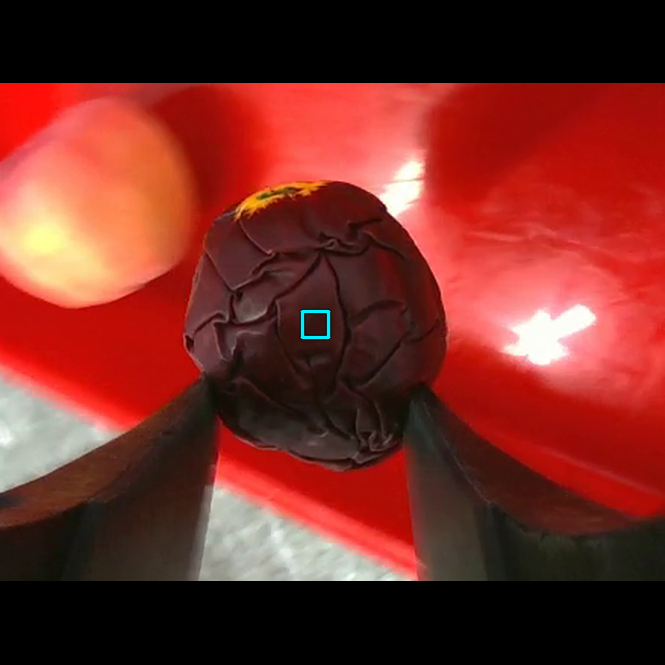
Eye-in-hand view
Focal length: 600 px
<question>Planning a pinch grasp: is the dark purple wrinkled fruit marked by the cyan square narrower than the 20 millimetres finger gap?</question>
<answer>no</answer>
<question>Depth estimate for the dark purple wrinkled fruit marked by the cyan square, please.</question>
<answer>126 millimetres</answer>
